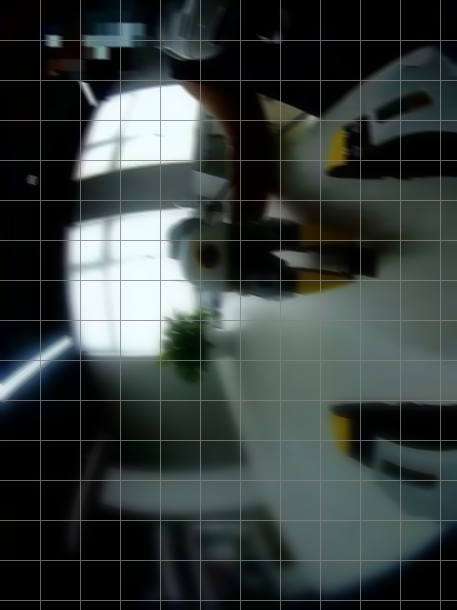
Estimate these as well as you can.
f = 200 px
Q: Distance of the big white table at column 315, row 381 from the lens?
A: Somewhere near 0.273 m.
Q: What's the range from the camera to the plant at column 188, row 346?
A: 0.863 m or so.
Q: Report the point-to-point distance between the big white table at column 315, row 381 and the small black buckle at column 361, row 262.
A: Roughly 0.218 m.
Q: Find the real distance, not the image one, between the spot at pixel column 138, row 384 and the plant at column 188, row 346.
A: That's roughly 1.930 m.
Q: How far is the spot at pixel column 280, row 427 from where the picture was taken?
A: I'd estimate 0.401 m.
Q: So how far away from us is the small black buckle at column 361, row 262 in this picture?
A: Maybe 0.124 m.
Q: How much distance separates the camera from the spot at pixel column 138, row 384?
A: Its depth is about 2.182 m.
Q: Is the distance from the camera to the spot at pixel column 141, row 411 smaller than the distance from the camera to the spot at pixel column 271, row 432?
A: No
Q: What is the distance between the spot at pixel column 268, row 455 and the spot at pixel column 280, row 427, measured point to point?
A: They're about 0.193 m apart.
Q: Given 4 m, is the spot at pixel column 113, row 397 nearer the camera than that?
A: Yes
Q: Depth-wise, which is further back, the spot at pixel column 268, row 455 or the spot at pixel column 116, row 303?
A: That would be the spot at pixel column 116, row 303.
